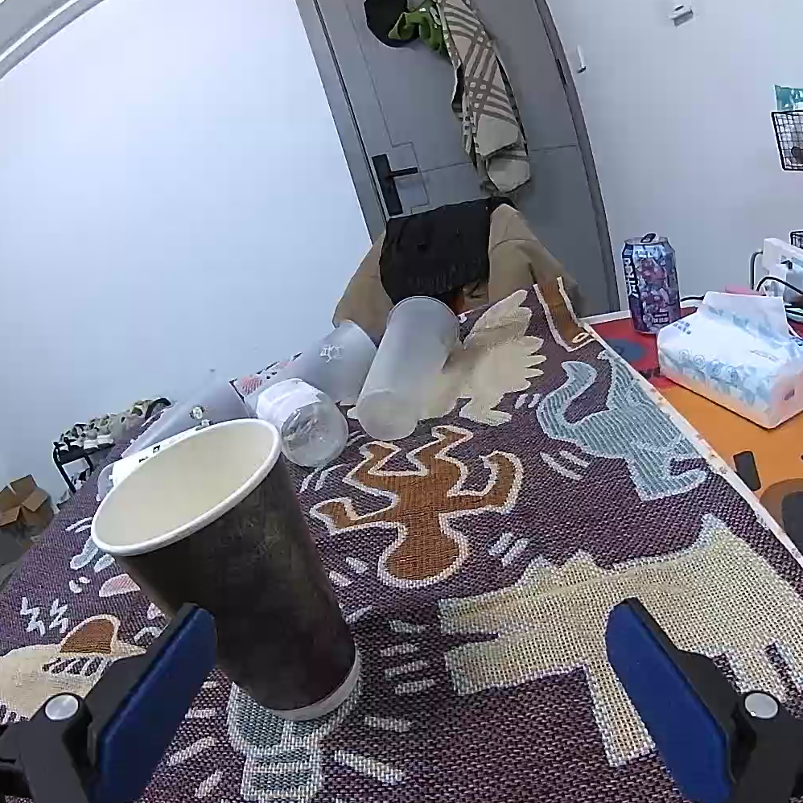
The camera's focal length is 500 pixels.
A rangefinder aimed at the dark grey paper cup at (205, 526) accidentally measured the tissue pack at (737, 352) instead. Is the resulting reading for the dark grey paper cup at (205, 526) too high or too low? Too high
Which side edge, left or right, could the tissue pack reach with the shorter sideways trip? Right
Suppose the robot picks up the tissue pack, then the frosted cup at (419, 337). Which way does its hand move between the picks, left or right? Left
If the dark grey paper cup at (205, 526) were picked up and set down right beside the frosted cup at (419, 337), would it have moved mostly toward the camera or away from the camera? Away from the camera
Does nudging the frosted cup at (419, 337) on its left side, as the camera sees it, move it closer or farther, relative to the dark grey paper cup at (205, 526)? Farther
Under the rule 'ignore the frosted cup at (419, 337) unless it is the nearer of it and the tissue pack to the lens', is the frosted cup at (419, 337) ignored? Yes
